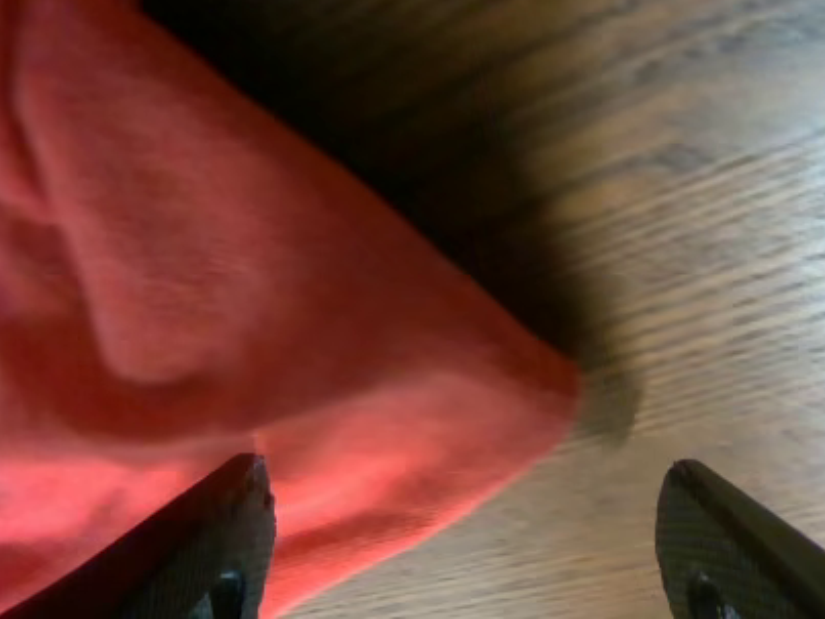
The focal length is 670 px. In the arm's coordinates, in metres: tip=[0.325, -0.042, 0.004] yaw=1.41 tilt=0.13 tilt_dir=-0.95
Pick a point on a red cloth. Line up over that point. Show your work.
Red cloth: at (127, 300)
Spot straight below the gripper: (467, 459)
Offset right in the picture ≈ -0.048 m
Offset up in the picture ≈ 0.025 m
Picture right, in the arm's axes = (cos(yaw), sin(yaw)) = (cos(1.41), sin(1.41)) = (0.160, 0.987)
Picture up, in the arm's axes = (-sin(yaw), cos(yaw)) = (-0.987, 0.160)
Move = offset right × picture right + offset up × picture up = -0.048 × (0.160, 0.987) + 0.025 × (-0.987, 0.160) = (-0.032, -0.043) m
New position = tip + move = (0.325, -0.042) + (-0.032, -0.043) = (0.293, -0.085) m
Length of the move = √((-0.032)² + (-0.043)²) = 0.054 m
Lined up before the move (within 0.02 m)? 0.054 ≥ 0.02, so no
